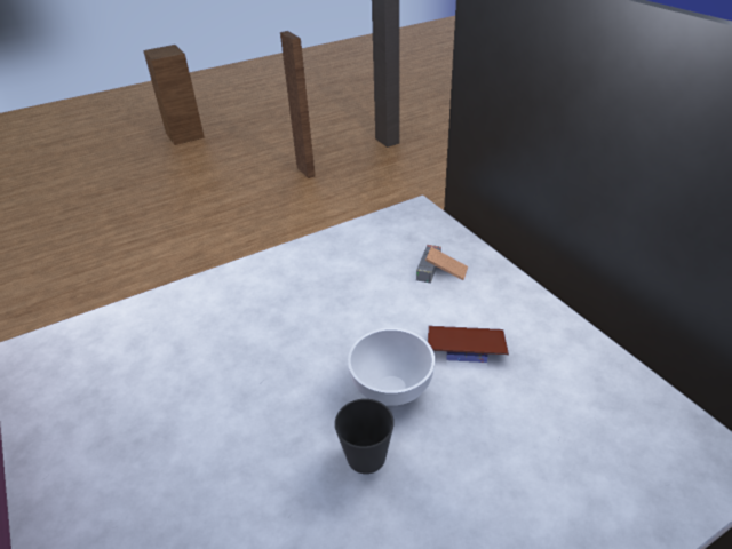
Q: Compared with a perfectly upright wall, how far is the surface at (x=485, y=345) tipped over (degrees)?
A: 75 deg
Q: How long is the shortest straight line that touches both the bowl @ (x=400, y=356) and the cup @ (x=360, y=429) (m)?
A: 0.029 meters
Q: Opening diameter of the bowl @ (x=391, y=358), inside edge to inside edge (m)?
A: 0.141 meters
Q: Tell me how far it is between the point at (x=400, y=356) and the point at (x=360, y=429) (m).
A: 0.177 meters
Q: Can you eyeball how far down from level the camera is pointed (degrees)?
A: 39 deg
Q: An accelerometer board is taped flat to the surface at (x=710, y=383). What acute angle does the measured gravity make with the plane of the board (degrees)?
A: 0 deg
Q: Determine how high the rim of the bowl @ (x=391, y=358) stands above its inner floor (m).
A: 0.076 meters
